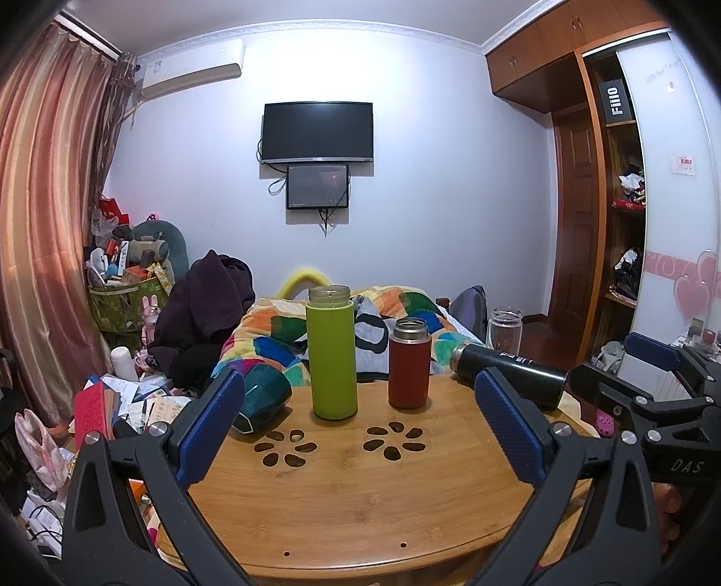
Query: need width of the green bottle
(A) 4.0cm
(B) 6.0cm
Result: B
